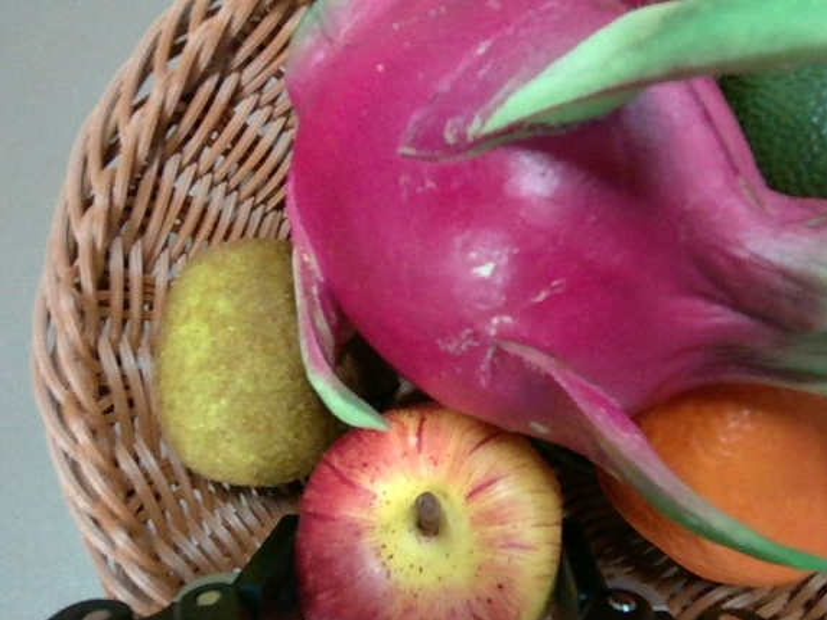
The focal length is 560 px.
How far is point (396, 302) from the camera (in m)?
0.106
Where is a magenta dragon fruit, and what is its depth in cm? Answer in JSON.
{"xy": [563, 245], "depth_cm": 9.5}
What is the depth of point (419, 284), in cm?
10.2
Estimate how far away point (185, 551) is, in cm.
14.6
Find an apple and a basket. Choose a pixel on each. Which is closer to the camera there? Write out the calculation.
Apple: at (427, 544), depth: about 12.6 cm
Basket: at (178, 172), depth: about 15.2 cm
Compare the depths: 12.6 < 15.2
Closer to the camera: apple
